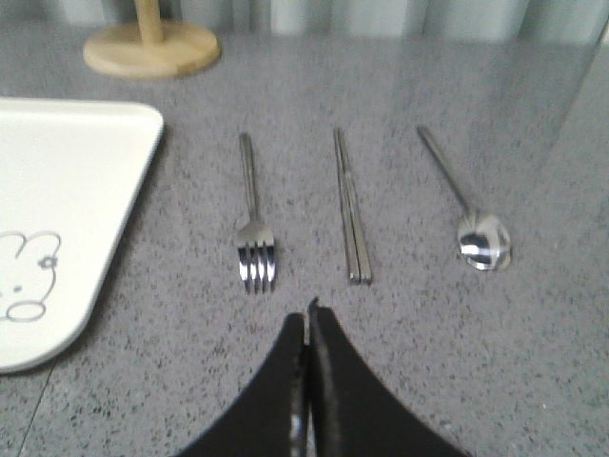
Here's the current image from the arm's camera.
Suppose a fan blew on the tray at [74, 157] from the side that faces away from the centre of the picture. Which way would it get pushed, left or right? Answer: Right
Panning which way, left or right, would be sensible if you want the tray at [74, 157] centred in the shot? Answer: Left
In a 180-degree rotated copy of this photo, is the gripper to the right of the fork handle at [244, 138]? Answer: No
